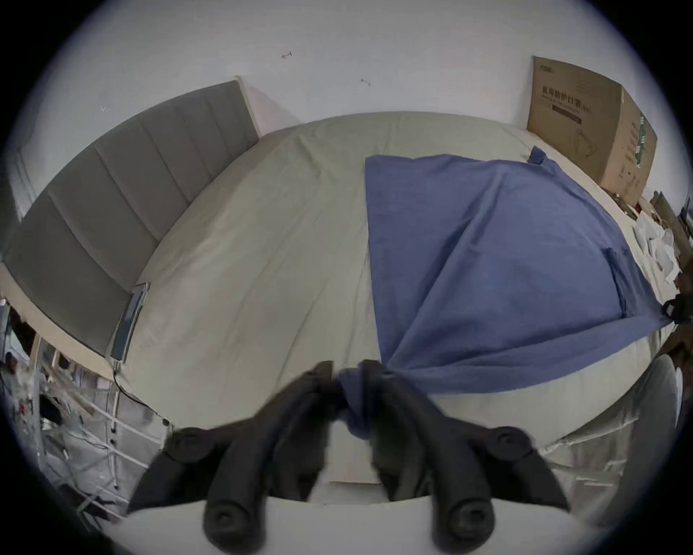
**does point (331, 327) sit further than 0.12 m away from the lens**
yes

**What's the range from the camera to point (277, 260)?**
0.255 m

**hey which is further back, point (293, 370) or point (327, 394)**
point (293, 370)

